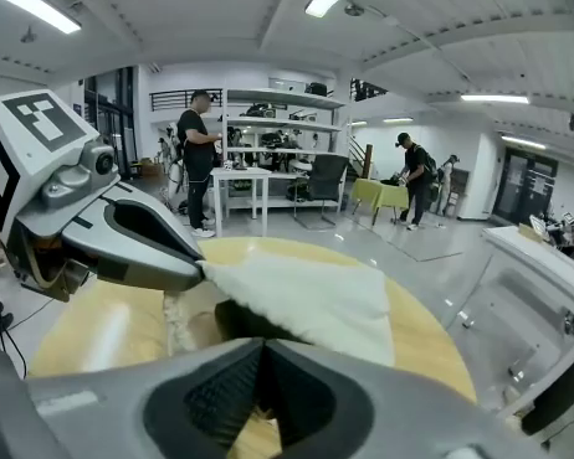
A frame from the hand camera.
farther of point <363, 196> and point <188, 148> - Point <363, 196>
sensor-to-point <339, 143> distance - 344 cm
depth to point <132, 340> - 16 cm
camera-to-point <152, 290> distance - 25 cm
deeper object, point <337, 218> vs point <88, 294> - Point <337, 218>
